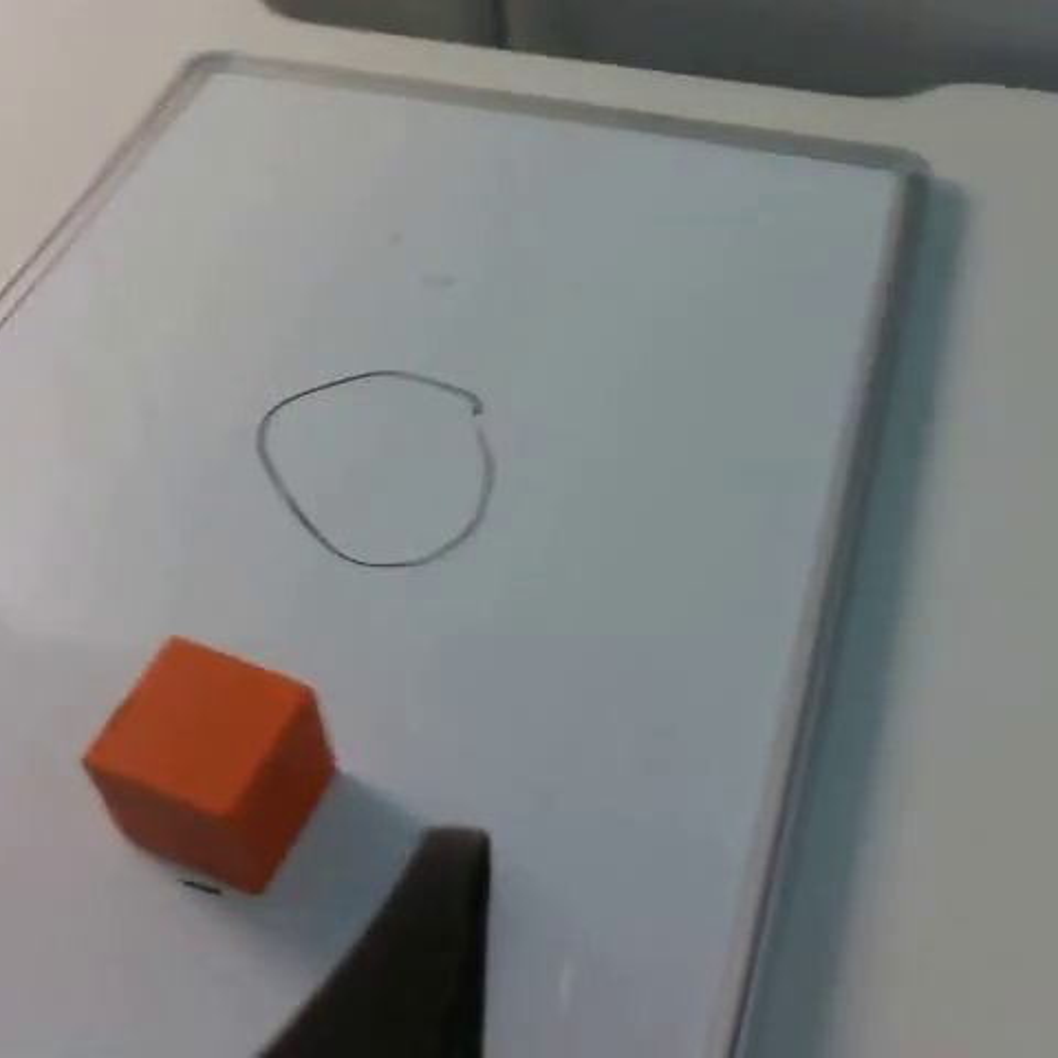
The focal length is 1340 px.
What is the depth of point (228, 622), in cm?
48.8
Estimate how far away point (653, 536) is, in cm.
50.6
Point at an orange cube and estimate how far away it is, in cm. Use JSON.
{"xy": [210, 761], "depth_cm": 38.6}
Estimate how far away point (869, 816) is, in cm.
43.6
